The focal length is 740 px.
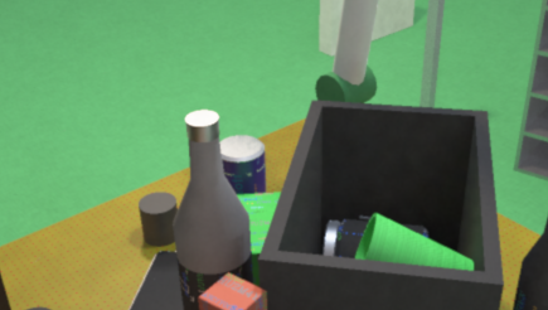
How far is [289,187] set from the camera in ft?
2.353

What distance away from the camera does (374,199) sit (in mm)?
913

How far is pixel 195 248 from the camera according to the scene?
704mm

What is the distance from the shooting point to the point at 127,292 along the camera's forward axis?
0.921 meters

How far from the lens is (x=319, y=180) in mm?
891

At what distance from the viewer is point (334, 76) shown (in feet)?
3.331

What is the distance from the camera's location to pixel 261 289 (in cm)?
63.2

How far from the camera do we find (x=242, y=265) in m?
0.729
